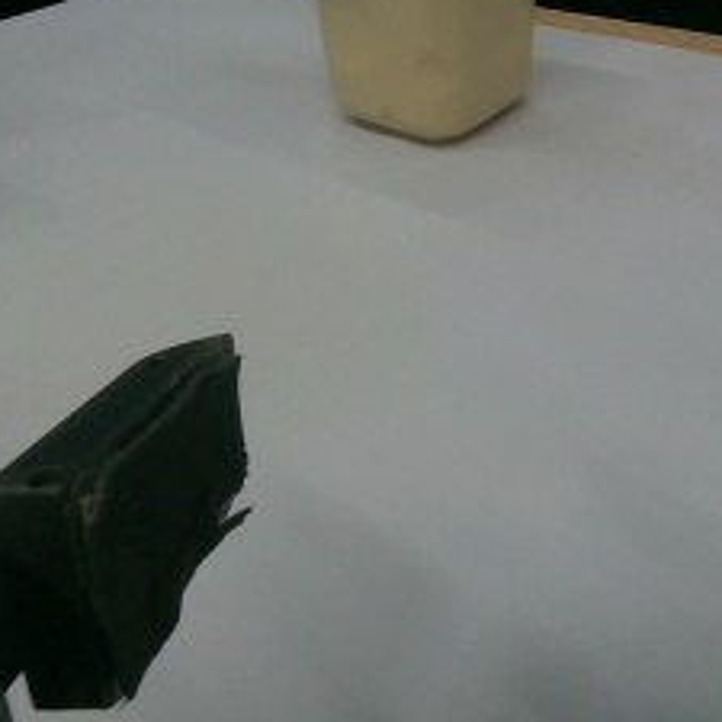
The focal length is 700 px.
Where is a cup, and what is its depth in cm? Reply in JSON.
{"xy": [425, 40], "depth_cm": 29.5}
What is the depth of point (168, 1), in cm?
54.2
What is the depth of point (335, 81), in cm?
33.8
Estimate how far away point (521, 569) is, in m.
0.16
